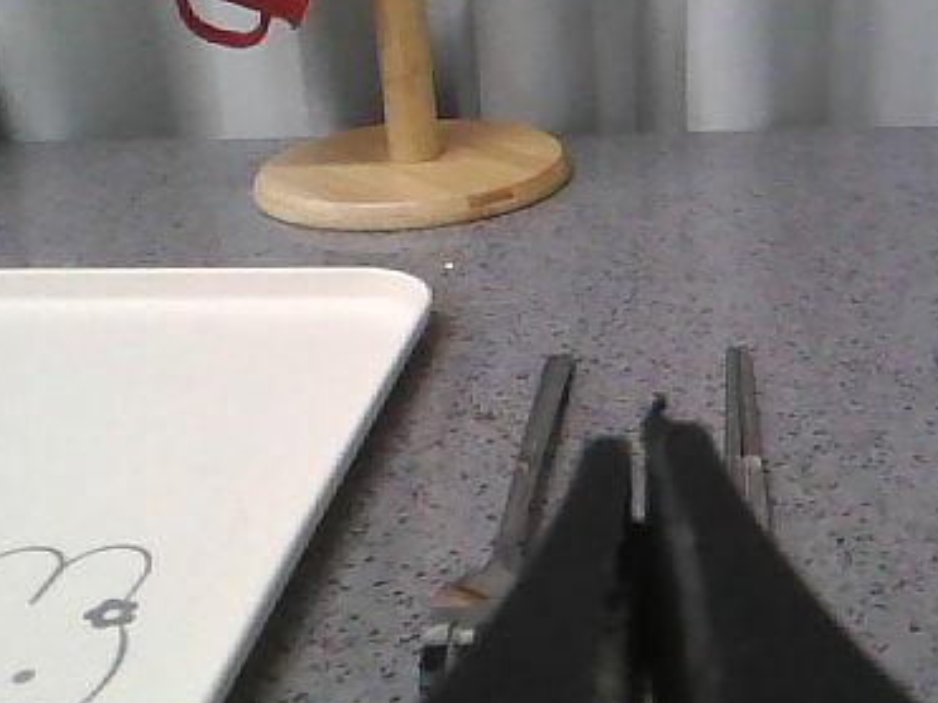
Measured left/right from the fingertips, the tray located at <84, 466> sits 15.7 cm left.
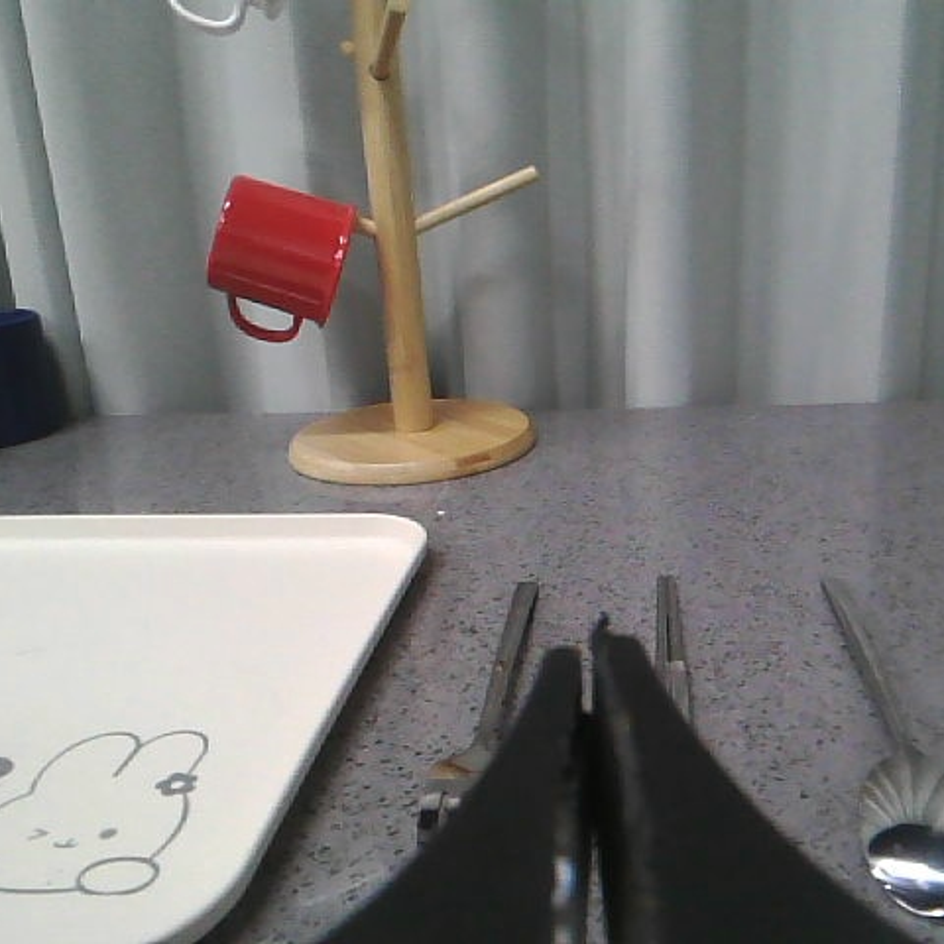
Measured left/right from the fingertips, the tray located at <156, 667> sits 15.7 cm left.
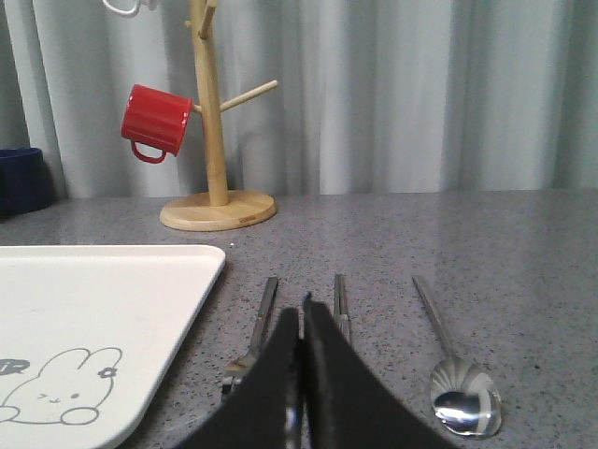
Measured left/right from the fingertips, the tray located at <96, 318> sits 15.7 cm left.
